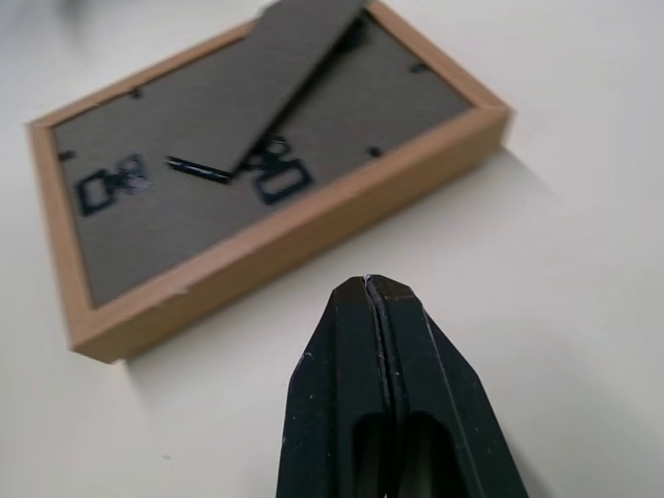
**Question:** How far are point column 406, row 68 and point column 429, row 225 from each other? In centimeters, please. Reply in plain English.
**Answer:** Between point column 406, row 68 and point column 429, row 225, the distance is 6.5 centimeters.

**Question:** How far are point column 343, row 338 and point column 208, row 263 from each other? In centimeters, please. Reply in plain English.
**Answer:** Between point column 343, row 338 and point column 208, row 263, the distance is 7.8 centimeters.

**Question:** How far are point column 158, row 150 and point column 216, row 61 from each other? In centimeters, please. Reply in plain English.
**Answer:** Between point column 158, row 150 and point column 216, row 61, the distance is 5.2 centimeters.

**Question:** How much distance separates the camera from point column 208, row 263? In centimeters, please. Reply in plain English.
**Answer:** Measured from the camera, point column 208, row 263 is 13.4 centimeters away.

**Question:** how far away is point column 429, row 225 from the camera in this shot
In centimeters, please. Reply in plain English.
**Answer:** Relative to the camera, point column 429, row 225 sits at a depth of 15.8 centimeters.

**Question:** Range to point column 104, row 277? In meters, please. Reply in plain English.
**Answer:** In camera coordinates, point column 104, row 277 has a depth of 0.137 meters.

